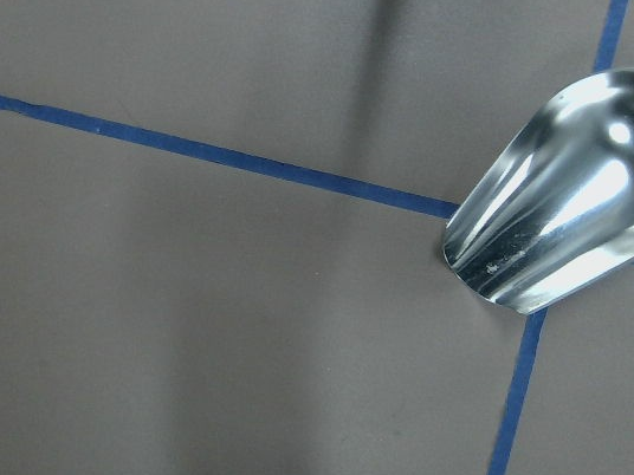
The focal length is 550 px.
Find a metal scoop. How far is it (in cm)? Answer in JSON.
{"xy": [580, 196], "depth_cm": 30.2}
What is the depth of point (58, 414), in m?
0.348
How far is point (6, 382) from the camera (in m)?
0.350
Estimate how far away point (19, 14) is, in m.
0.347
